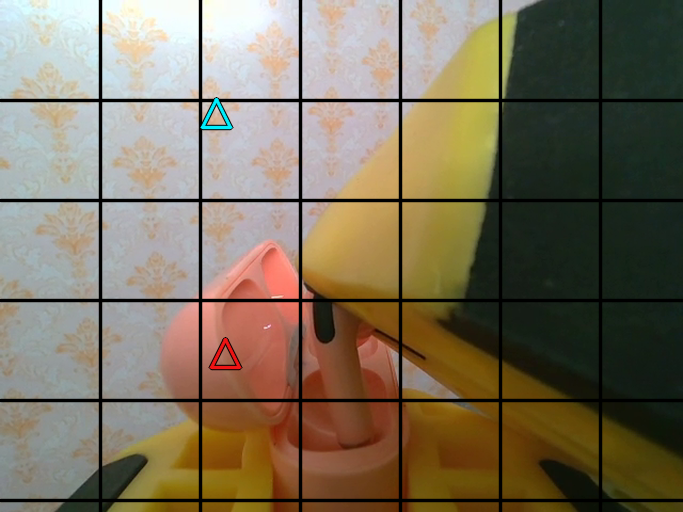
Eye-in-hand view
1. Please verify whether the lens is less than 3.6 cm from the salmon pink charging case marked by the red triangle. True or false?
False.
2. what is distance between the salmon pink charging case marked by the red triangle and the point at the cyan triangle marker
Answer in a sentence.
I'd say 44 cm.
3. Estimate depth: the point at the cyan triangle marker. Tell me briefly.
45 cm, roughly.
